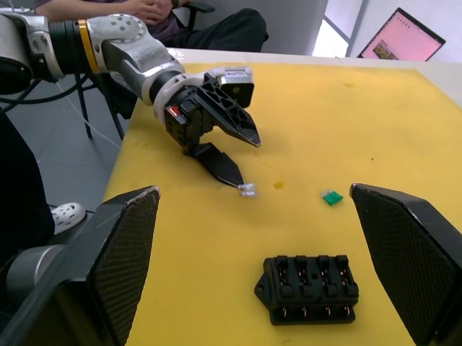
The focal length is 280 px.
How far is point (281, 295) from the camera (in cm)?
19.7
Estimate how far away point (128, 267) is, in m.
0.073
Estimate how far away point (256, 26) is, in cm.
93.1
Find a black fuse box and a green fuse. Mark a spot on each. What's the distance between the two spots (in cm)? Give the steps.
Black fuse box: pixel (304, 290), depth ≈ 19.8 cm
Green fuse: pixel (330, 196), depth ≈ 29.7 cm
Offset across the image ≈ 7.9 cm
Depth offset = 29.7 − 19.8 = 9.9 cm
Distance = √(offset across the image² + depth offset²) = √(7.9² + 9.9²) = 12.7 cm
